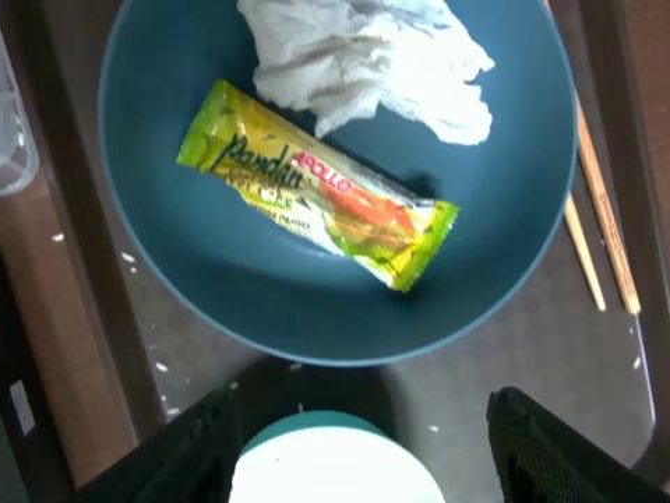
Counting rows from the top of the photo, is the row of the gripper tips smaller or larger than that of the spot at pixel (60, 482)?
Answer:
smaller
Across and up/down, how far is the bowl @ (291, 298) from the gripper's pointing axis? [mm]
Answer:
33 left and 45 down
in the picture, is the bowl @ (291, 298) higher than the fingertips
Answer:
yes
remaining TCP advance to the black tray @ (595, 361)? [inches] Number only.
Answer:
5.5
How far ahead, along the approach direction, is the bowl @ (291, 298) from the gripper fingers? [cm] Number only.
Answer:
11.8
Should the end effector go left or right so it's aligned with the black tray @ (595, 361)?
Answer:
right
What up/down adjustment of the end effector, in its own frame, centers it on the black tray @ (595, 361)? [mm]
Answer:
102 down
